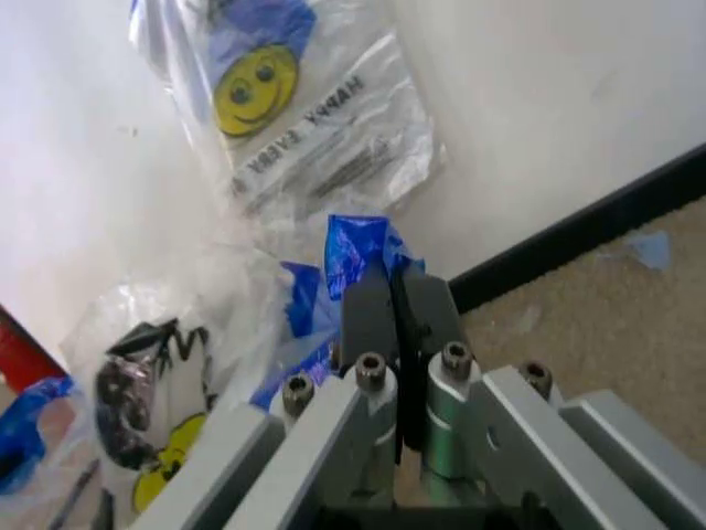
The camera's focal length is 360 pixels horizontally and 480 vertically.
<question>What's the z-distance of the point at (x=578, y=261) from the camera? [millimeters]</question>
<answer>479 millimeters</answer>
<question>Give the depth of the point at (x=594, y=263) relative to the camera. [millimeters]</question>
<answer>462 millimeters</answer>
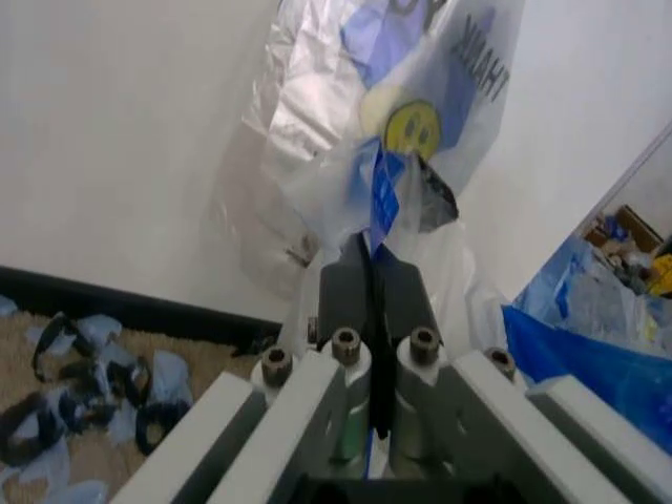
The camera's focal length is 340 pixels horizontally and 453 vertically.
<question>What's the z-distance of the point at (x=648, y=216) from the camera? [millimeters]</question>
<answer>3530 millimeters</answer>
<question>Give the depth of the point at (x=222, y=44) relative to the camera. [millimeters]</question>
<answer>328 millimeters</answer>
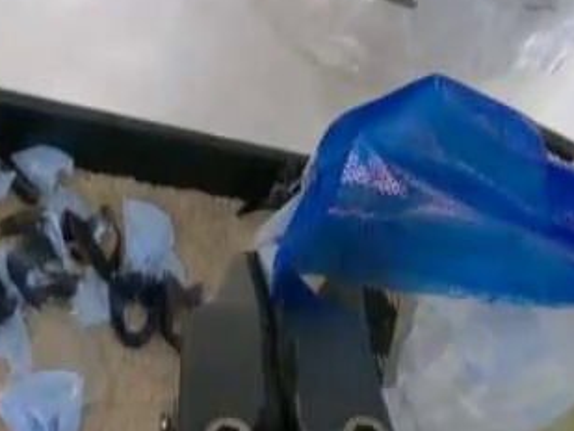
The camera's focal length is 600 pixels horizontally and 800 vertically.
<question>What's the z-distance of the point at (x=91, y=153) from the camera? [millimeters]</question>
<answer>510 millimeters</answer>
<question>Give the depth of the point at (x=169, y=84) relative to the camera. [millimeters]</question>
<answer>500 millimeters</answer>
